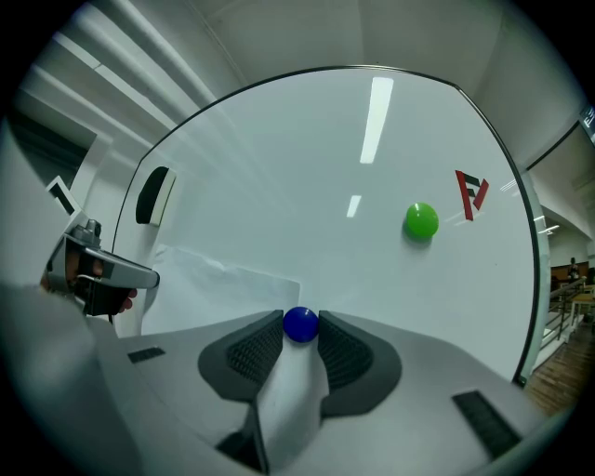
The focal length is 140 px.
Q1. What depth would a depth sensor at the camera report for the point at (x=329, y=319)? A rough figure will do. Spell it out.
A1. ninety-one millimetres

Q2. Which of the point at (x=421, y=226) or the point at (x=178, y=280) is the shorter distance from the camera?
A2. the point at (x=421, y=226)

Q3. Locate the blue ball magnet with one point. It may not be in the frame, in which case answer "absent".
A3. (x=300, y=323)

